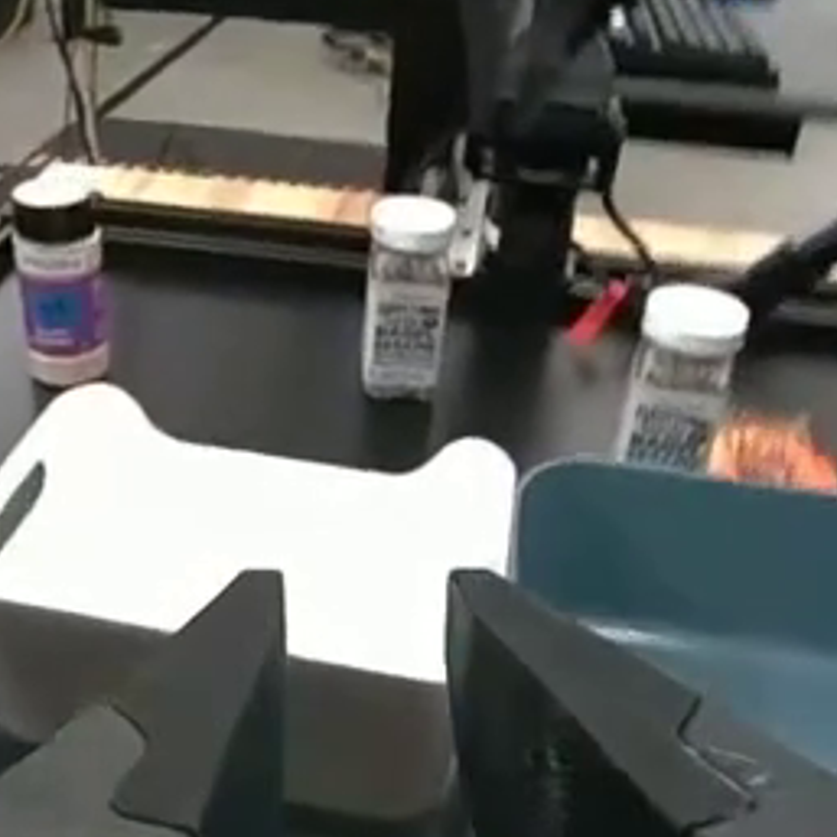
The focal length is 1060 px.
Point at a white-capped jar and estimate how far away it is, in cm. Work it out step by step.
Position in the image: (695, 320)
Edges: (634, 367), (726, 387)
Apparent span = sqrt((726 - 634)^2 + (387 - 367)^2) = 94 px
Physical span: about 4.2 cm
Depth = focal length * physical span / apparent span = 1060 * 4.2 / 94 = 47.4 cm
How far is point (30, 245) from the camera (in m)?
0.57
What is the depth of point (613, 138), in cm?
63.6
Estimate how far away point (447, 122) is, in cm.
101.9
